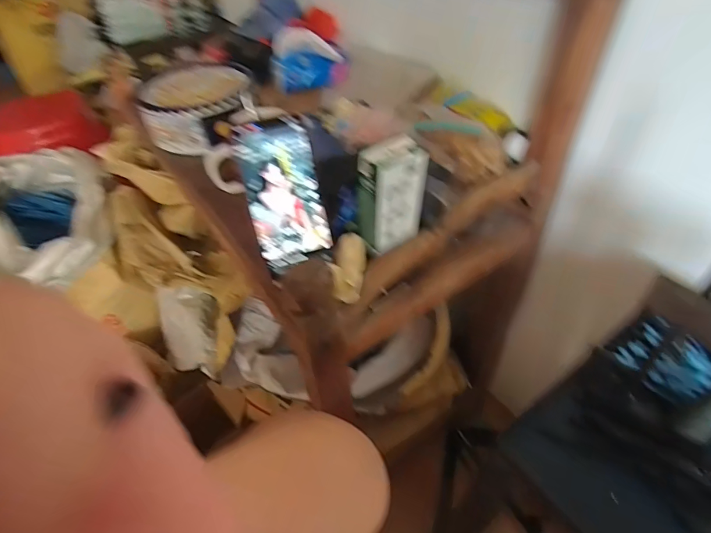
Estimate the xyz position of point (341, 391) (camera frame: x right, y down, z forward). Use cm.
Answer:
(-1.7, 15.2, 50.2)

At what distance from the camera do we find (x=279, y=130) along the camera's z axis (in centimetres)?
41.4

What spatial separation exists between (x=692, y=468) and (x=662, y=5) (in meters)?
0.879

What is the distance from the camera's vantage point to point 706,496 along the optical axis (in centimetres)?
32.8

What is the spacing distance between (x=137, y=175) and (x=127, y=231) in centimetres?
12.6

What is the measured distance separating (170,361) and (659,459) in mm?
985

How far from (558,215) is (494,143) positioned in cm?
16.0

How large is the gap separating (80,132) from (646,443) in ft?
6.284

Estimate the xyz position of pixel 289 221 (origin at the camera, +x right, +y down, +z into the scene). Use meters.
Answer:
(-0.069, -0.047, 0.432)

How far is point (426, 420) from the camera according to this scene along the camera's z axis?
888 mm

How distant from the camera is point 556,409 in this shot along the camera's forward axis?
1.248ft

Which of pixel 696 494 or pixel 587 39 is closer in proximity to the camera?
pixel 696 494

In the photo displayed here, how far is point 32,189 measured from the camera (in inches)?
41.50

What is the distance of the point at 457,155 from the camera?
515 millimetres

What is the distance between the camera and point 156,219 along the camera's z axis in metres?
0.934

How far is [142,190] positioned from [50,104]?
3.042 feet

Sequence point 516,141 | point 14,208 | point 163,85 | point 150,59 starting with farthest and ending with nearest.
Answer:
point 150,59
point 14,208
point 163,85
point 516,141

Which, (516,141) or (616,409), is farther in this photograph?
(516,141)

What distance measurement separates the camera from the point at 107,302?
939 millimetres

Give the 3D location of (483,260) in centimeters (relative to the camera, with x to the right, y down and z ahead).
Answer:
(17.2, -0.8, 55.6)

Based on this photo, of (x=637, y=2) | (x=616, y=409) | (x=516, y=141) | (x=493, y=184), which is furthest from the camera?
(x=637, y=2)

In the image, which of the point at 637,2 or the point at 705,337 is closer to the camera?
the point at 705,337

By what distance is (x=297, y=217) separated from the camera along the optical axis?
0.433m
